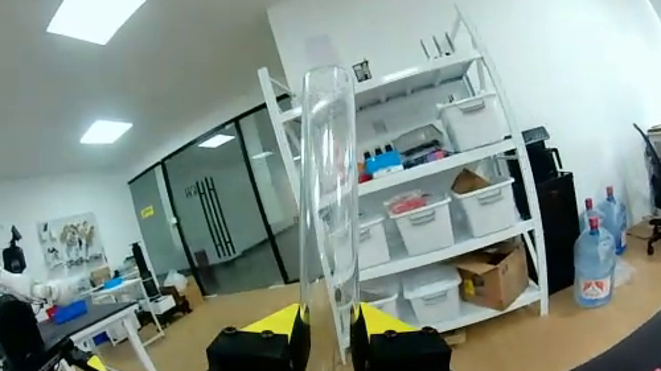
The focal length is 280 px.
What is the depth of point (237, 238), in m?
3.574
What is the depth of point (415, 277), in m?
1.486
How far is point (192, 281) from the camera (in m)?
3.506
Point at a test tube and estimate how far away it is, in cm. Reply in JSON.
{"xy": [328, 268], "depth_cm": 9.5}
